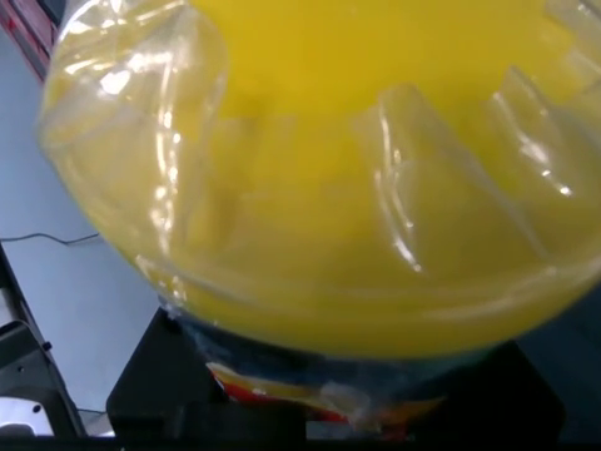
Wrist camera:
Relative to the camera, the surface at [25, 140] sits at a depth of 162.4 centimeters.
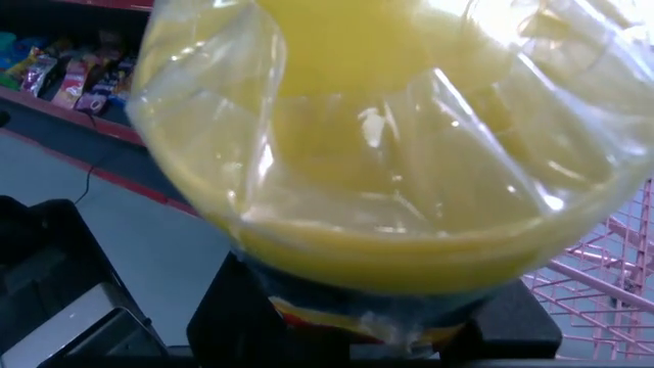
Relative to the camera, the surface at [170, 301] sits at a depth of 112.3 centimeters.
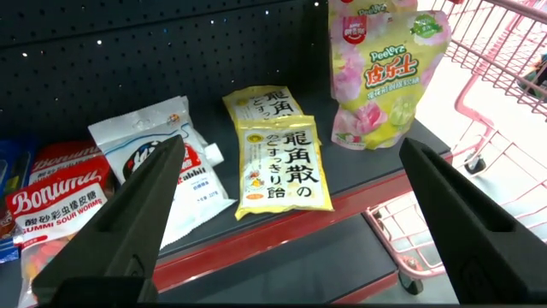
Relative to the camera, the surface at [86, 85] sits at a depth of 44.2 centimeters.
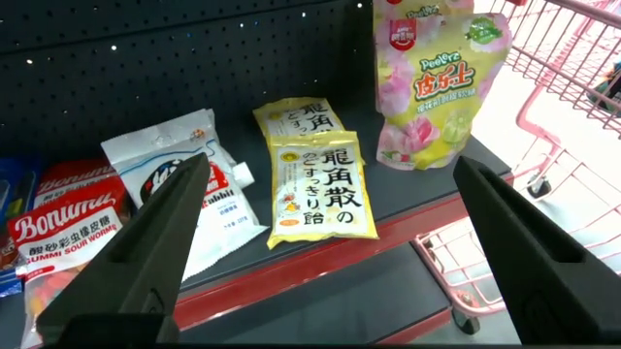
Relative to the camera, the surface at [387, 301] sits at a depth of 72.9 centimeters.
